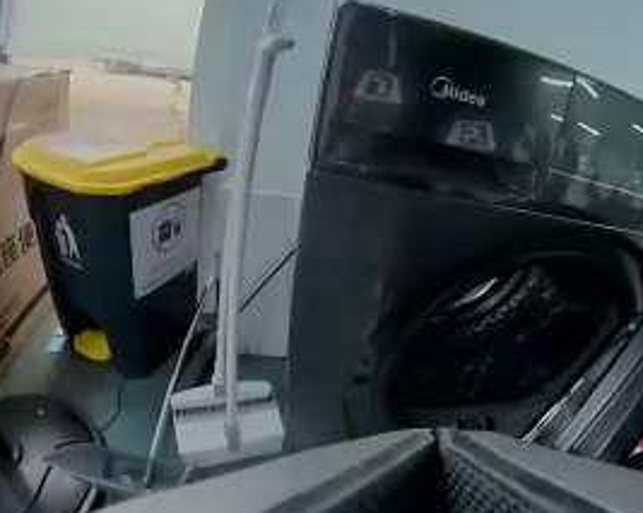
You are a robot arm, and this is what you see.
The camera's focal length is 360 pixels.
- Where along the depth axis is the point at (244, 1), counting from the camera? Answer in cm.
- 88 centimetres.
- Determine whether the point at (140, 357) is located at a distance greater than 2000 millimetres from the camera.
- No
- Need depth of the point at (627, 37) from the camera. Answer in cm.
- 87 centimetres, roughly.
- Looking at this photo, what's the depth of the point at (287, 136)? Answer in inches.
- Its depth is about 41 inches.
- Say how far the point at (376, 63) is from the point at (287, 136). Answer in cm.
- Roughly 82 centimetres in a straight line.
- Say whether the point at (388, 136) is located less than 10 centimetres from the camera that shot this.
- No
